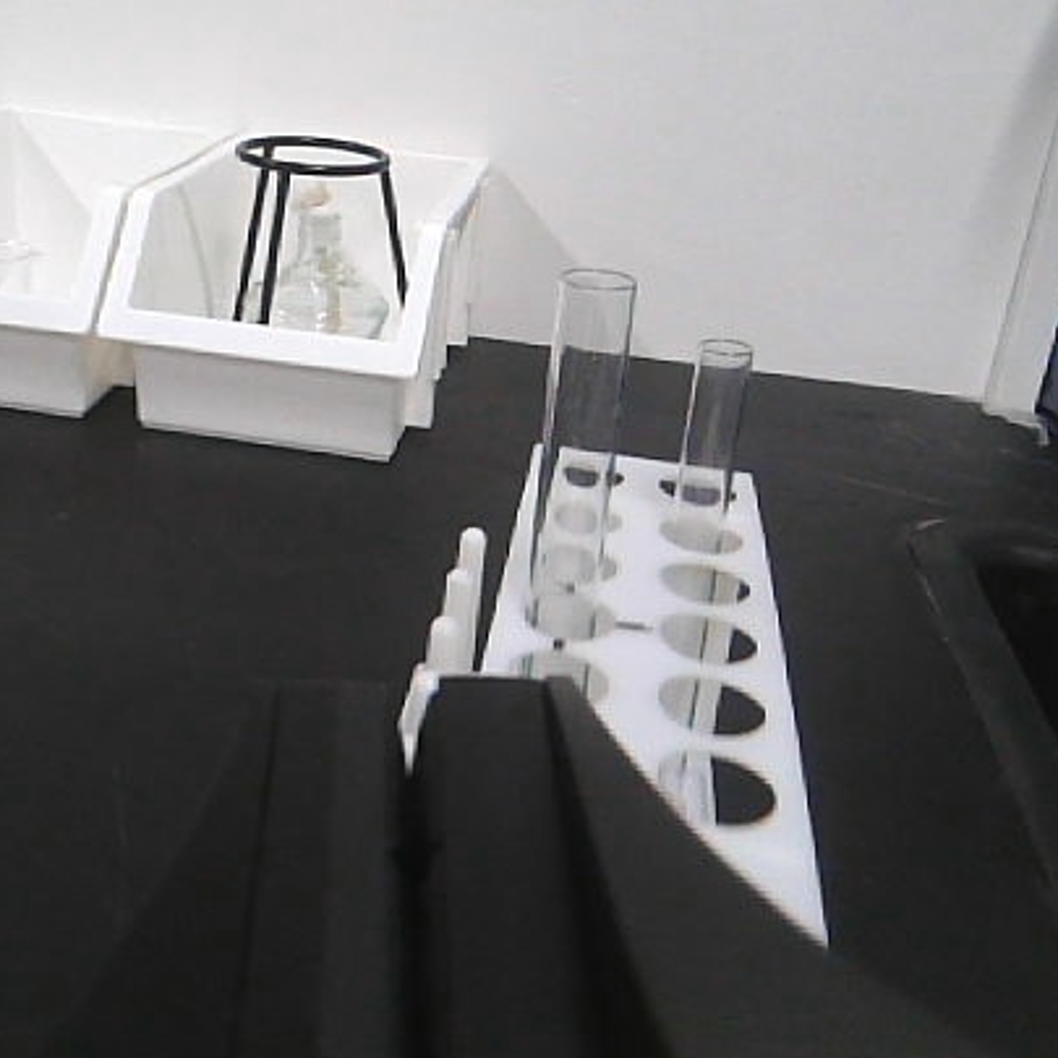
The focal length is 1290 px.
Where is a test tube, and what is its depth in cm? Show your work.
Location: (594, 299)
Opposite edges: (556, 638), (599, 270)
Span in pixels = √((599 - 556)² + (638 - 270)²) = 371 px
Physical span ≈ 9.0 cm
Depth = focal length × physical span / span in pixels = 1290 × 9.0 / 371 = 31.3 cm
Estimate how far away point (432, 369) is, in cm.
66.2
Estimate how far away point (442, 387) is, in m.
0.725
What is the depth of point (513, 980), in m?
0.079
